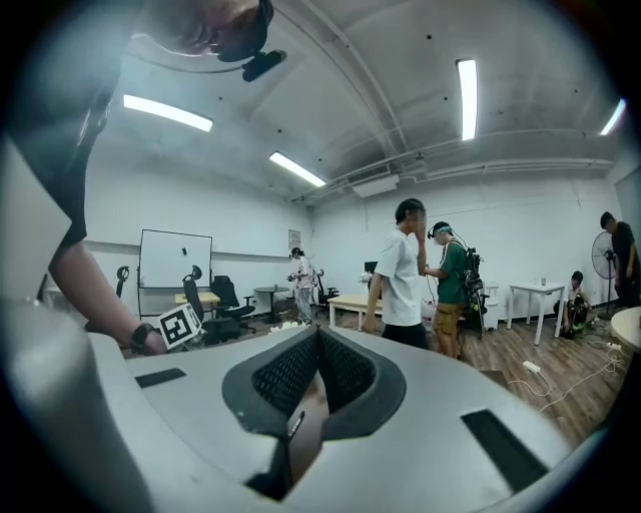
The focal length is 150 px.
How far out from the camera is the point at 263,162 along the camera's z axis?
2.852 m

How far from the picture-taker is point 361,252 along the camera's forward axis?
143.45 inches

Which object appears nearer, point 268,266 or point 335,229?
point 268,266

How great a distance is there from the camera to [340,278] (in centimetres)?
397.2

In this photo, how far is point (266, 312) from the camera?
342.0 cm

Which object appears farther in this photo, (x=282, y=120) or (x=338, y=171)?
(x=338, y=171)

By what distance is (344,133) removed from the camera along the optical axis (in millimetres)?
2337

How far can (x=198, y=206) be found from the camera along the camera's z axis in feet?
7.796

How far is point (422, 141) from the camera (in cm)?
230.8

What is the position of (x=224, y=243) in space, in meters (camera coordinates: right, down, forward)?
(-1.948, -0.185, 2.780)

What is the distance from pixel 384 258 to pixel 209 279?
286.2 centimetres

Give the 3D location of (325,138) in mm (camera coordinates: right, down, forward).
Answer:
(82, -2141, 2440)

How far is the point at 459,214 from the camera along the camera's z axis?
7.470ft

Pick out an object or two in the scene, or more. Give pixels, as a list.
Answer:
- whiteboard (175, 261)

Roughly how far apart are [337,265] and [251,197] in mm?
2741

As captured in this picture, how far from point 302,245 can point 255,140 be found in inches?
115.82

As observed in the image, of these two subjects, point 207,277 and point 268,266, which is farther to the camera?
point 268,266

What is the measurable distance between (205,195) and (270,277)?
2.319 metres
